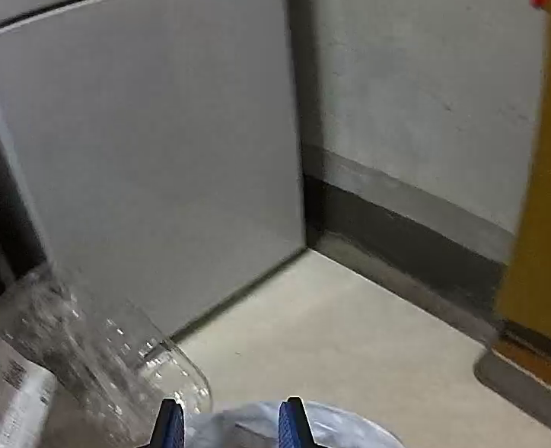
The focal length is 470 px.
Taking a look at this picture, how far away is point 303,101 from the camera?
0.960 m

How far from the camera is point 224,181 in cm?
79.3

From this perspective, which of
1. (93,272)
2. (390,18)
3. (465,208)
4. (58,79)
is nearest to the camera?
(58,79)

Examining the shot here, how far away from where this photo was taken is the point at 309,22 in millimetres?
849

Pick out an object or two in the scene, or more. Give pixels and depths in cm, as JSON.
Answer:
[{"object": "grey refrigerator", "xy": [140, 100], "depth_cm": 62.3}]

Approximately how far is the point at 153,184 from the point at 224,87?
0.190 meters

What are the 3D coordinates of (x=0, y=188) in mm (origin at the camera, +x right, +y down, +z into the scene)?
(-413, -68, 627)

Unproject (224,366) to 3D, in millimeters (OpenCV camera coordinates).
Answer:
(-88, 247, 785)

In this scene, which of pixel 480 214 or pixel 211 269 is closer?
pixel 480 214

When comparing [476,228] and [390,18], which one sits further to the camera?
[476,228]

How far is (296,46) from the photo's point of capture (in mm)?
899

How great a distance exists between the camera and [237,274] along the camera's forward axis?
89.7cm

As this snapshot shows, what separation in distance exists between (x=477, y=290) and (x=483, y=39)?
0.456 meters

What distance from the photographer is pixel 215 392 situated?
0.736 m

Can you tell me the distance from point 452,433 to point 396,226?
424 mm

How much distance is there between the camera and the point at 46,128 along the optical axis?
53.5 centimetres

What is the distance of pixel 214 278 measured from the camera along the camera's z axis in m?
0.857

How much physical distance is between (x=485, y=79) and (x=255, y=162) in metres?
0.419
